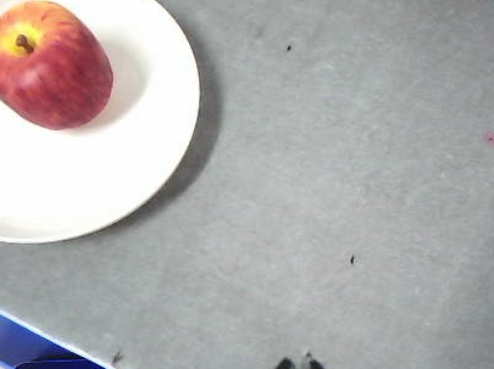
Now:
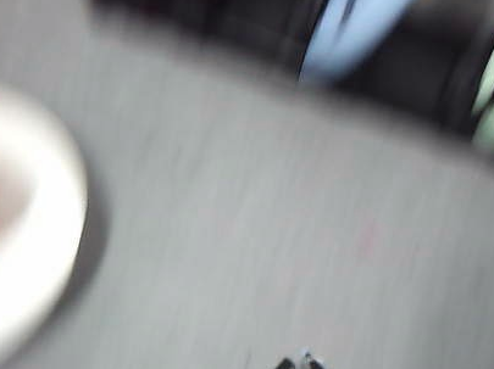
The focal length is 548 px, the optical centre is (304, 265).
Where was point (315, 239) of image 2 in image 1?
[430, 139]
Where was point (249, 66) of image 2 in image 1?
out of view
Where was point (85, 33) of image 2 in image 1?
out of view
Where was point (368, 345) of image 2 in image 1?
[478, 256]
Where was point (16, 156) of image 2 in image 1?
[131, 38]
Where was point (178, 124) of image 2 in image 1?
[292, 6]
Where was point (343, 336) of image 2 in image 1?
[451, 245]
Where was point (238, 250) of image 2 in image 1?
[347, 147]
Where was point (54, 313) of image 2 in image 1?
[168, 200]
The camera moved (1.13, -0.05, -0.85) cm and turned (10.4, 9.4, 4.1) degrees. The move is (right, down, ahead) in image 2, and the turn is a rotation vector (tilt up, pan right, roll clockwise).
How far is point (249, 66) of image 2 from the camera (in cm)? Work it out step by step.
Match in image 1: out of view, so can't triangulate
Estimated depth ≈ 46.9 cm
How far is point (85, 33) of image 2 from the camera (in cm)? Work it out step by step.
Match in image 1: out of view, so can't triangulate
Estimated depth ≈ 46.7 cm
